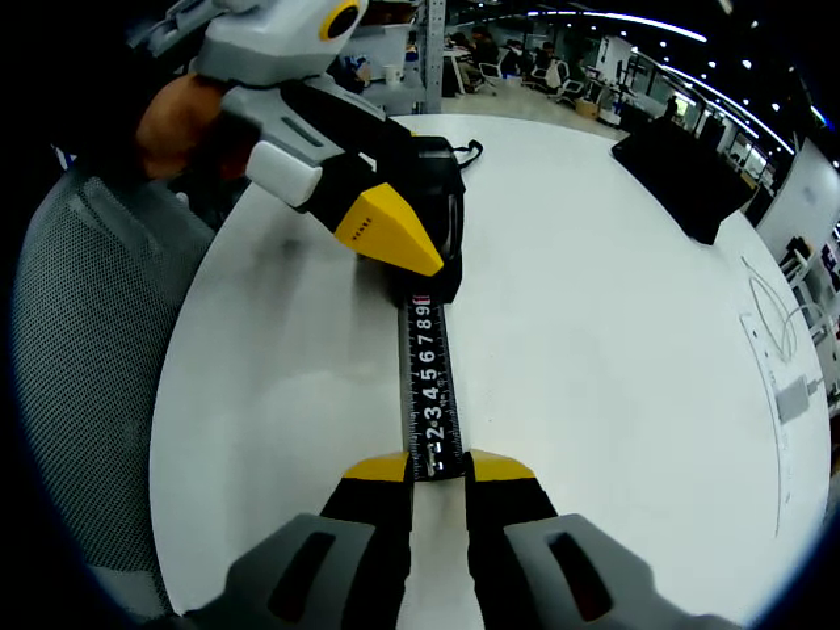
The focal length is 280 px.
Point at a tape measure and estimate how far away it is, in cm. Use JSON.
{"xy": [433, 432], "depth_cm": 11.7}
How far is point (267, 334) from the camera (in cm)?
16.1
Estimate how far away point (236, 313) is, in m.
0.169
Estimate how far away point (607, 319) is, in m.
0.168
